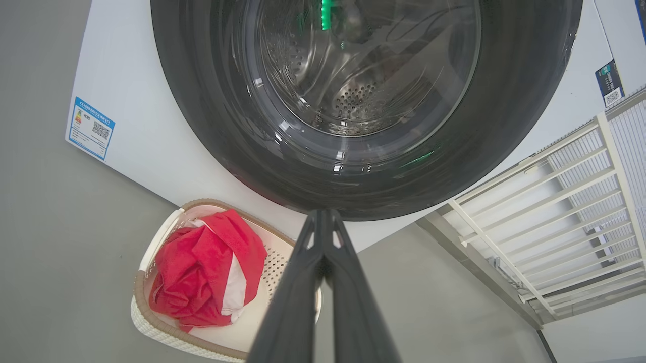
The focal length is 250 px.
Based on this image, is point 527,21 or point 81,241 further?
point 81,241

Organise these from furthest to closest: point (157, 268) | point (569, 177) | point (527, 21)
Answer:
point (569, 177)
point (157, 268)
point (527, 21)

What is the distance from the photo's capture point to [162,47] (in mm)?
306

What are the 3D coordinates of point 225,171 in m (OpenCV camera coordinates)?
(-0.178, -0.005, 0.452)

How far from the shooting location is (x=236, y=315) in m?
0.46

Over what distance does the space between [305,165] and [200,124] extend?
16.9cm

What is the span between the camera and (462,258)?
1.57 meters

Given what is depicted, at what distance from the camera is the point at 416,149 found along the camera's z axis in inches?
14.68

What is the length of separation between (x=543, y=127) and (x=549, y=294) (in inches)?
86.30

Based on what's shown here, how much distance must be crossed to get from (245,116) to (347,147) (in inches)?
6.81

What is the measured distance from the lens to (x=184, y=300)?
0.38m

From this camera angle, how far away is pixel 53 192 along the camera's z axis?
40.5 cm

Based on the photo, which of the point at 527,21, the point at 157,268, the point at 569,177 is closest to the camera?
the point at 527,21

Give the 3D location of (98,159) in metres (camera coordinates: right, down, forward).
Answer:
(-0.438, -0.030, 0.467)

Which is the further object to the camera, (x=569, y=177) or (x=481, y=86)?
(x=569, y=177)

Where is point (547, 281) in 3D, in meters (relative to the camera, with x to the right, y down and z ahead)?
(1.641, 0.781, 1.705)

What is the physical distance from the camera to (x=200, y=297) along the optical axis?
1.264 ft

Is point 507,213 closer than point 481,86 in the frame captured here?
No

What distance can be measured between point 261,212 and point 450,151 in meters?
0.36

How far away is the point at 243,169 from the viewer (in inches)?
15.79

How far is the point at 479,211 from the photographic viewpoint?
1.52 metres

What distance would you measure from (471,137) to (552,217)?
1.69 metres

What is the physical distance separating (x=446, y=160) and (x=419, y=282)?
0.95 meters
